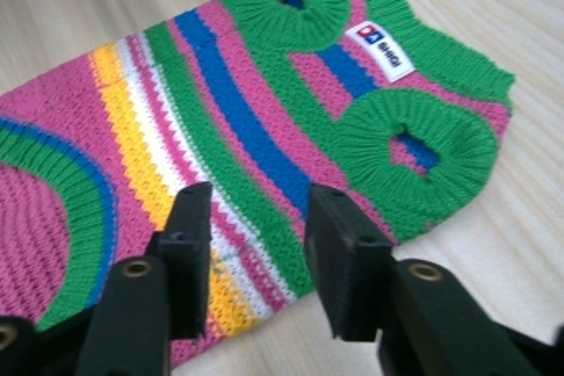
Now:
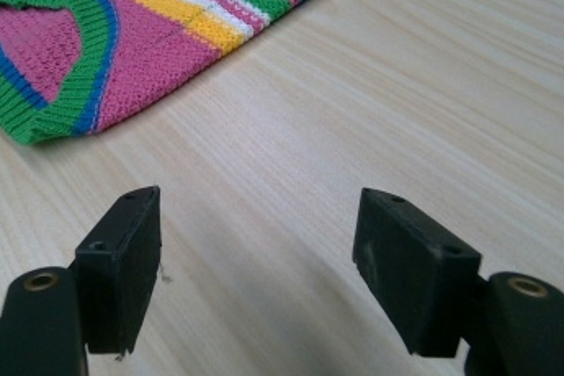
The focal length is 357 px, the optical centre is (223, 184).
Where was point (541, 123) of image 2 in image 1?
out of view
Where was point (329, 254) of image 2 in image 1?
out of view
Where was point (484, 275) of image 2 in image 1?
on the gripper
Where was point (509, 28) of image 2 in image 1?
out of view
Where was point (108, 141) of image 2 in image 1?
hidden
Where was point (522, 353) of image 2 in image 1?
on the gripper
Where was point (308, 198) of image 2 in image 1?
out of view
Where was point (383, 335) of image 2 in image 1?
out of view
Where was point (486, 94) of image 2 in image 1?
out of view
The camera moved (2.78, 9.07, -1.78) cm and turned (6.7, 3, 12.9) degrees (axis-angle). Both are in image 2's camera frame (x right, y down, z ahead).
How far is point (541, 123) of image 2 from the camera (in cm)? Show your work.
Match in image 1: out of view, so can't triangulate
Depth ≈ 13.6 cm
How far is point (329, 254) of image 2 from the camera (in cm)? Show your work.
Match in image 1: out of view, so can't triangulate
Depth ≈ 12.5 cm
